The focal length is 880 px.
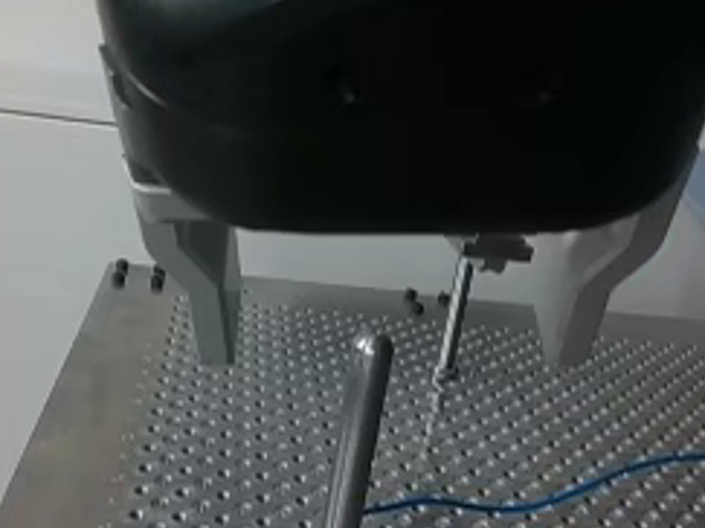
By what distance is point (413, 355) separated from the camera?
0.635 meters

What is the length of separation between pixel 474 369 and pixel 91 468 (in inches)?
11.44

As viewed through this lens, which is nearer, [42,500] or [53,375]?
[42,500]

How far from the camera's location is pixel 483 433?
537mm

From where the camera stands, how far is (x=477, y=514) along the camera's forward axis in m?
0.452

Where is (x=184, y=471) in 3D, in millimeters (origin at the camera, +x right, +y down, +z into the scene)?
(-87, 108, 452)

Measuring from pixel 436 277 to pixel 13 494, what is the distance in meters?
0.871

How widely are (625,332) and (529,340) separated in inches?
4.14

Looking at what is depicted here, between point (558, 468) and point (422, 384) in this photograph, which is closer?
point (558, 468)

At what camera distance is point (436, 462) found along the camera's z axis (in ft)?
1.627

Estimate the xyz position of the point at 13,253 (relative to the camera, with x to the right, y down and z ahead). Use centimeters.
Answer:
(-44.7, -1.3, 115.3)

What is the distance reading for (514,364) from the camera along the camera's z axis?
0.647m

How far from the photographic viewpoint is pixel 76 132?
43.50 inches

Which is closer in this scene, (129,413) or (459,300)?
(129,413)

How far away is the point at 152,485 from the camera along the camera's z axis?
432 millimetres

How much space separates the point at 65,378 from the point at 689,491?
37.0cm

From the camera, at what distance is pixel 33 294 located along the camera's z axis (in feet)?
3.855

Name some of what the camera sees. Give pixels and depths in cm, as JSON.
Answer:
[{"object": "upright post", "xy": [355, 474], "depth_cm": 25.7}]
